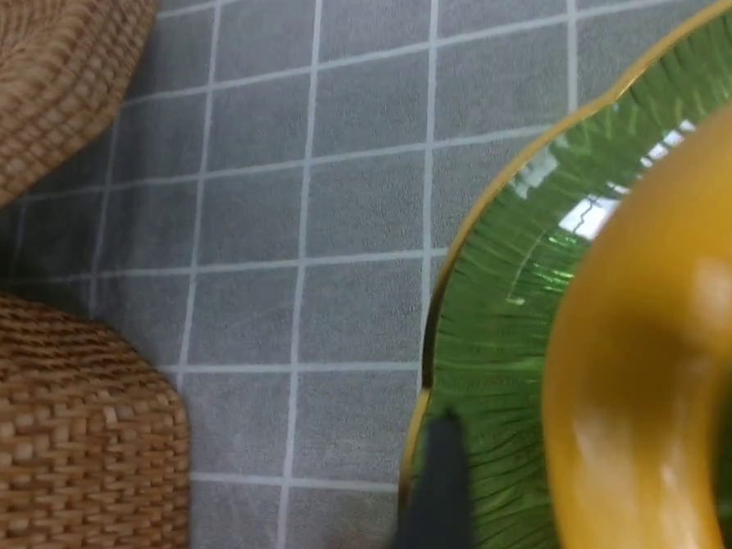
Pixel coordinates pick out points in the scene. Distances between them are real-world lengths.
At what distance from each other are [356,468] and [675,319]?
0.375 ft

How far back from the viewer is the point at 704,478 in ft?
0.58

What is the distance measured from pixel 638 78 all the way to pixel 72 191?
24.5 cm

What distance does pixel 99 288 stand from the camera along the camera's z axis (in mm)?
313

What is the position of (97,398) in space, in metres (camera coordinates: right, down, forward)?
(-0.085, 0.040, 0.234)

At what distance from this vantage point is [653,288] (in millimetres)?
189

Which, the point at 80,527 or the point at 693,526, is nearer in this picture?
the point at 693,526

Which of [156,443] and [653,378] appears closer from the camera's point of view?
[653,378]

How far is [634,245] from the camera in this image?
19.6cm

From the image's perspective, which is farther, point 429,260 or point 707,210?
point 429,260

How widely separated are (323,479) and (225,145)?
144 millimetres

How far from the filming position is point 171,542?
0.833ft

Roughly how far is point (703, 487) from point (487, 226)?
8.4 cm

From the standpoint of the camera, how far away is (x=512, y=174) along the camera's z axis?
213 millimetres

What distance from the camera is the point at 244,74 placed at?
0.32 m

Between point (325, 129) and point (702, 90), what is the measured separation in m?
0.14

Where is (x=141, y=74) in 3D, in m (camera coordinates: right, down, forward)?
(-0.102, -0.091, 0.338)

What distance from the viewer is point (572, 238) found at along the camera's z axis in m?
0.21

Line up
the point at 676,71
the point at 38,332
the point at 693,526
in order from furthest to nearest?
the point at 38,332
the point at 676,71
the point at 693,526

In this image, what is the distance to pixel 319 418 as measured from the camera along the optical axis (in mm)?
259

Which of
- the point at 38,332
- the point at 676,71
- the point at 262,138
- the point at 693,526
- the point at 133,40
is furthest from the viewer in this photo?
the point at 262,138

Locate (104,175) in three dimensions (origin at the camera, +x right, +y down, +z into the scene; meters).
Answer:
(-0.117, -0.044, 0.331)

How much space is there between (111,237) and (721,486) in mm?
249
